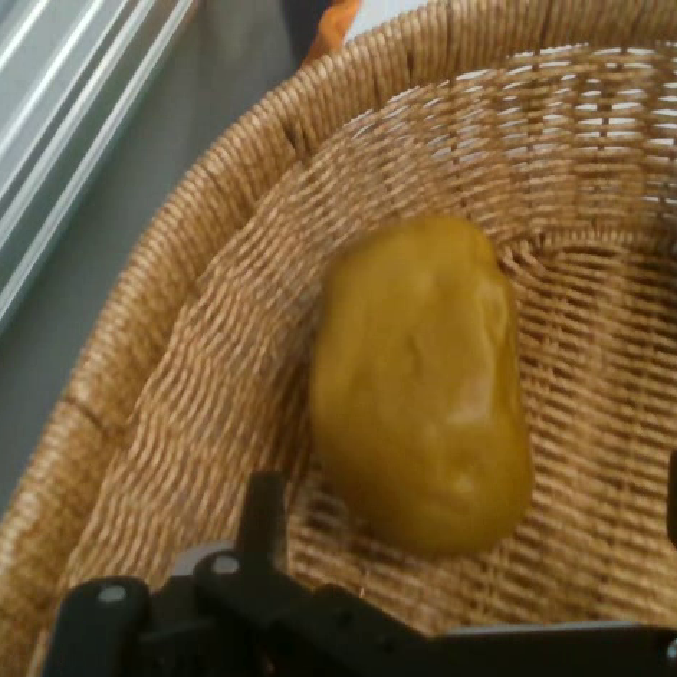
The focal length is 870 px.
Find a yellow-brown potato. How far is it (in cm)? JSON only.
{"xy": [423, 380], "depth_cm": 21.3}
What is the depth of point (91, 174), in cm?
45.9
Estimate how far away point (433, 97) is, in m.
0.257
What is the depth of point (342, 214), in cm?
26.9
